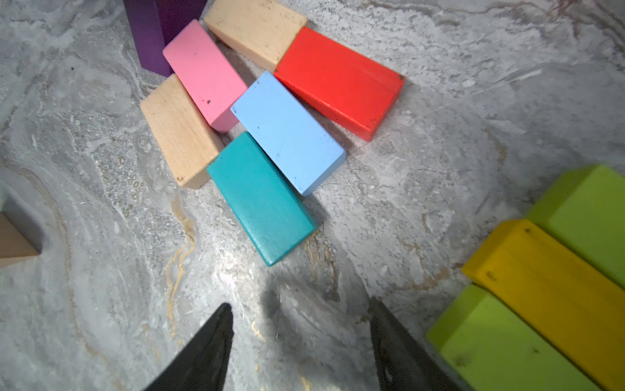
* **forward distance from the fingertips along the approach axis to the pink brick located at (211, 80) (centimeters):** 7.2
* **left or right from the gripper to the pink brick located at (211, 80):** left
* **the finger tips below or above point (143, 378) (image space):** above
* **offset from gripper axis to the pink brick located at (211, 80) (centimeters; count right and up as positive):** [-5.2, 8.5]
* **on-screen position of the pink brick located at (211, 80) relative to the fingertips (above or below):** above
